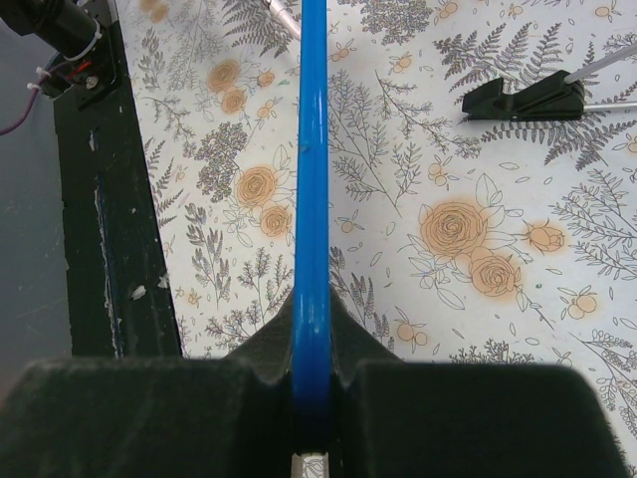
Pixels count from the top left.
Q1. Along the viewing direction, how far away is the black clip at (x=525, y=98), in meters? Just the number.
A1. 0.253

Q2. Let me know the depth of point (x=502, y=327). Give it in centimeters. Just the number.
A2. 23.8

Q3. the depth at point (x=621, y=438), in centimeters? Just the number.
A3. 20.1

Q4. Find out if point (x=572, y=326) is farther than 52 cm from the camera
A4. no

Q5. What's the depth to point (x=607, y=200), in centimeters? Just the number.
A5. 23.7

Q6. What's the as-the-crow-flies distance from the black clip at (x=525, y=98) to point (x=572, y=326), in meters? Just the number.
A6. 0.146

